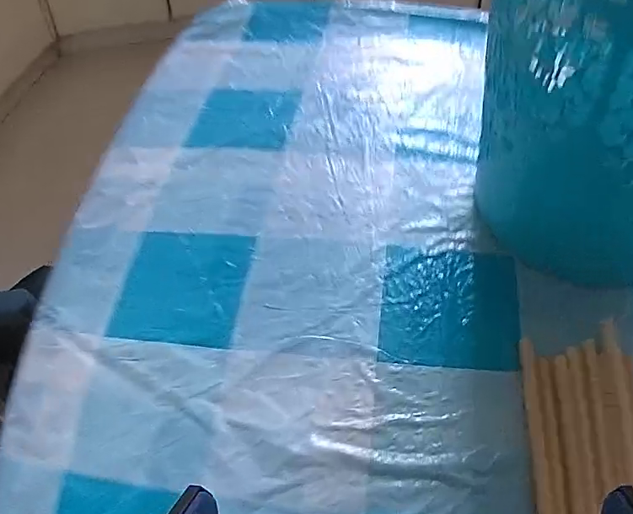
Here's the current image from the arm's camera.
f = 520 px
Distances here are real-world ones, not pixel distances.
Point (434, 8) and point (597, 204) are 0.256 meters apart.
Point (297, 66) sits 0.315 meters from the camera.
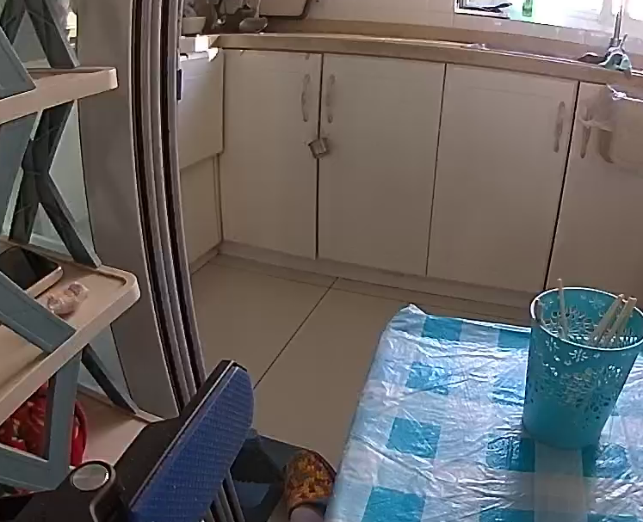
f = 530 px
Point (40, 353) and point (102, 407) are 0.213 meters apart.
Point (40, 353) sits 0.324 meters from the camera.
